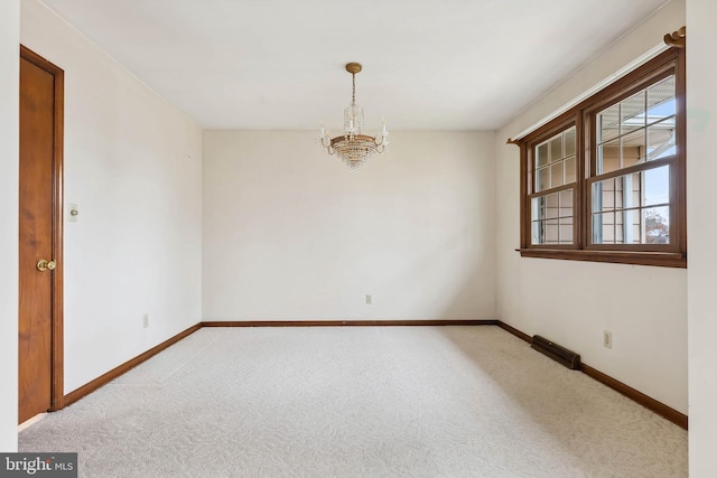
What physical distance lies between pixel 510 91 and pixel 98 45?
346 cm

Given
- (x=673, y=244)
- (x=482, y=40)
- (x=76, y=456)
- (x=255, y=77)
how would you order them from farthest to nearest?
(x=255, y=77), (x=482, y=40), (x=673, y=244), (x=76, y=456)

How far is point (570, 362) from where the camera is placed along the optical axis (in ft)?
9.62

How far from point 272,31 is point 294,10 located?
0.28m

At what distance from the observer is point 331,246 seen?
4.54 meters

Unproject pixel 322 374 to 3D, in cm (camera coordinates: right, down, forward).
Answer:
(-30, 110, 284)

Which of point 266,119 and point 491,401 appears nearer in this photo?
point 491,401

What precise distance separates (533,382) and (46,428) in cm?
319

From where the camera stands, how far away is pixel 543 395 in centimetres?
242

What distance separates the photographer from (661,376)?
2178mm

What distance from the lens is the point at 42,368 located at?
2115 millimetres

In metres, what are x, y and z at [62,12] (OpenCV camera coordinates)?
(-1.86, -1.42, 2.19)

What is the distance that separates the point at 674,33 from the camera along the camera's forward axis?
6.33 ft

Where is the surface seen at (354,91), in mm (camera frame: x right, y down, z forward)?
(-36, -1340, 3170)

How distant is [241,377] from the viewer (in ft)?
9.12

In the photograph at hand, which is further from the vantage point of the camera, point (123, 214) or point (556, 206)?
point (556, 206)

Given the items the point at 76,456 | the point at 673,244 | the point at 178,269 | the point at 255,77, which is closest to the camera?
the point at 76,456

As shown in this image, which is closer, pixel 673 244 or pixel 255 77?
pixel 673 244

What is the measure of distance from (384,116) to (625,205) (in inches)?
98.5

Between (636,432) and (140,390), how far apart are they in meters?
3.20

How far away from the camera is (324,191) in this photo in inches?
179

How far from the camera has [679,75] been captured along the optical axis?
2043 mm

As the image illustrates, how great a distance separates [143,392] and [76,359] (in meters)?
0.49
